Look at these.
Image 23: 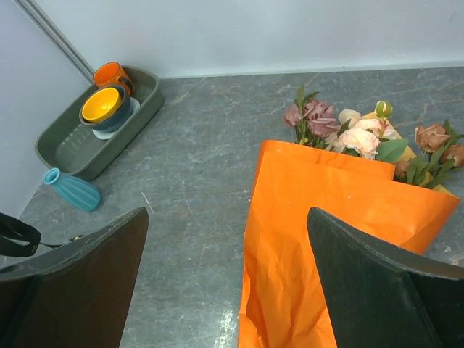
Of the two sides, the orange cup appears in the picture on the left.
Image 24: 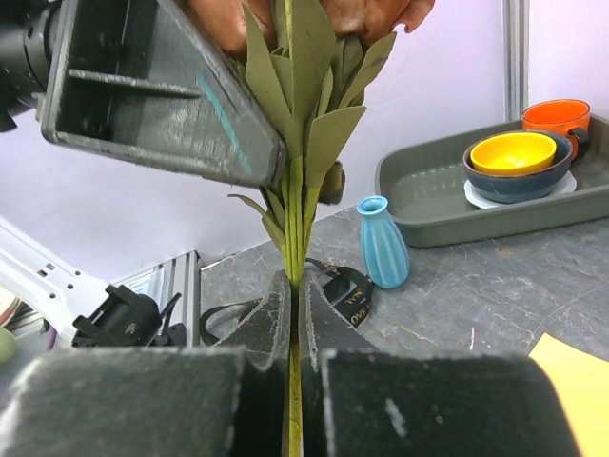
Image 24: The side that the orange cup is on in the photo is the right.
